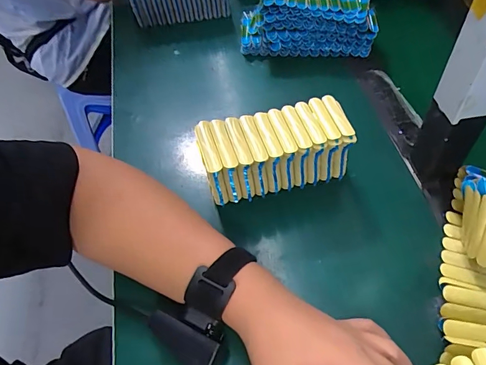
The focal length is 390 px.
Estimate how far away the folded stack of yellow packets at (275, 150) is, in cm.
42.9
